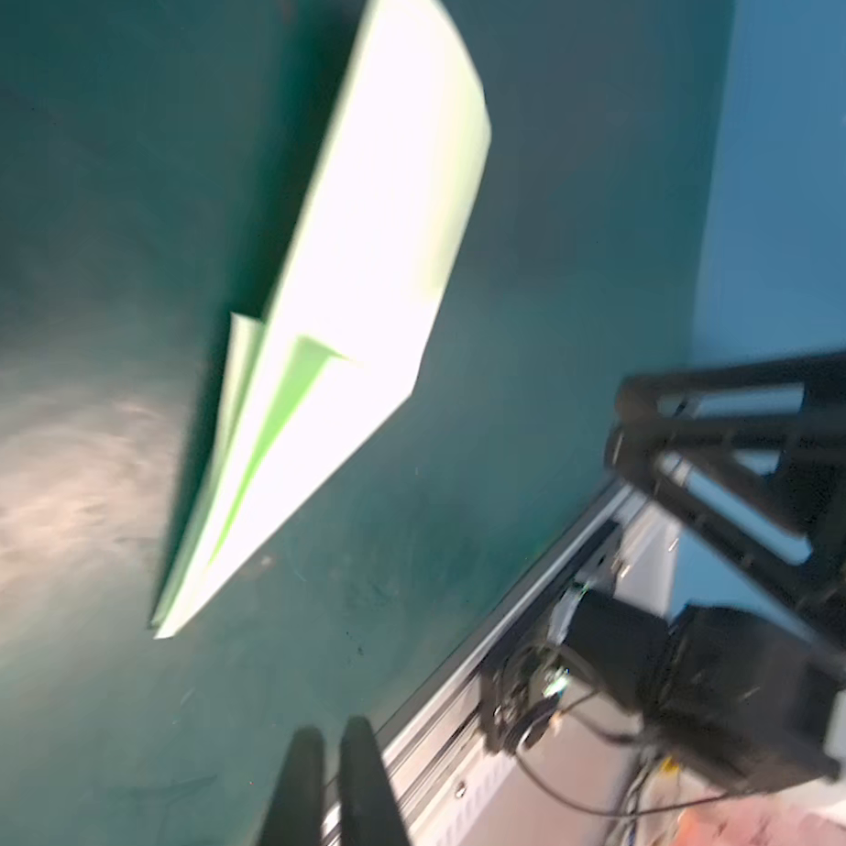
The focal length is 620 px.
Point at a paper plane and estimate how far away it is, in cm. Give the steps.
Location: (347, 322)
Edges: (232, 575), (455, 25)
Apparent size = sqrt((455 - 232)^2 + (575 - 25)^2) = 593 px
True size: about 18.8 cm
Distance = focal length * true size / apparent size = 620 * 18.8 / 593 = 19.7 cm
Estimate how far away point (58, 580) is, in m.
0.158
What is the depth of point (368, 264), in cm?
21.0
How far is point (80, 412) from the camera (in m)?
0.153
